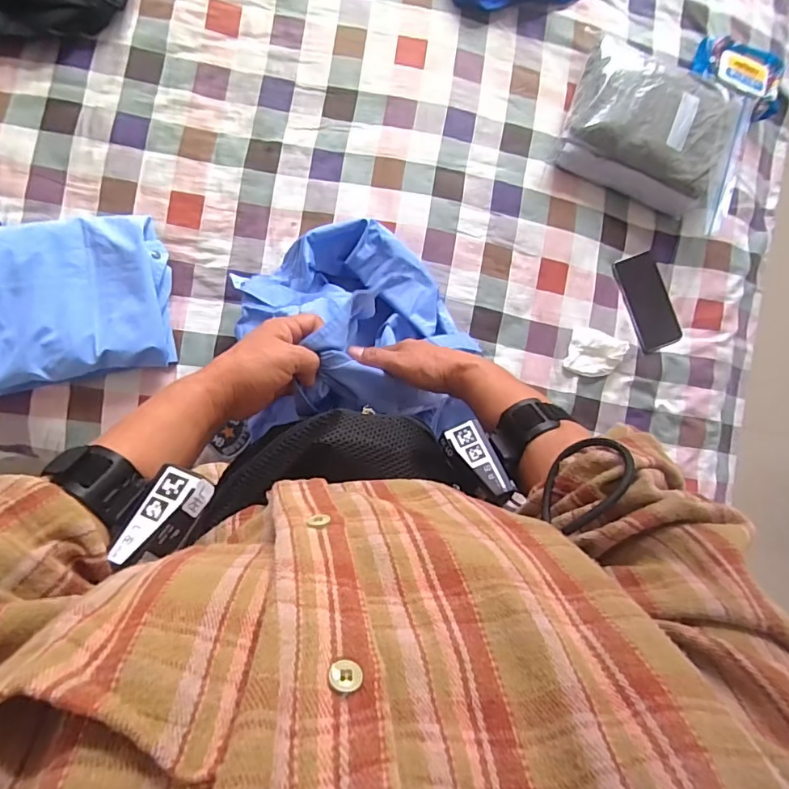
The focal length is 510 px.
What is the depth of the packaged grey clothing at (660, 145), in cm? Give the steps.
Opposite edges: (573, 96), (731, 165)
Physical span across the line of sight ≈ 27.7 cm
Apparent span = √((731 − 573)² + (165 − 96)²) = 172 px
Depth = focal length × physical span ÷ apparent span = 510 × 27.7 ÷ 172 = 82.1 cm
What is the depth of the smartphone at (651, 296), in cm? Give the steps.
Opposite edges: (629, 257), (664, 348)
Physical span across the line of sight ≈ 16.4 cm
Apparent span = √((664 − 629)² + (348 − 257)²) = 97 px
Depth = focal length × physical span ÷ apparent span = 510 × 16.4 ÷ 97 = 86.2 cm
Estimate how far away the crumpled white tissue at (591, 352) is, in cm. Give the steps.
Opposite edges: (568, 344), (621, 362)
Physical span across the line of sight ≈ 9.1 cm
Apparent span = √((621 − 568)² + (362 − 344)²) = 56 px
Depth = focal length × physical span ÷ apparent span = 510 × 9.1 ÷ 56 = 82.9 cm
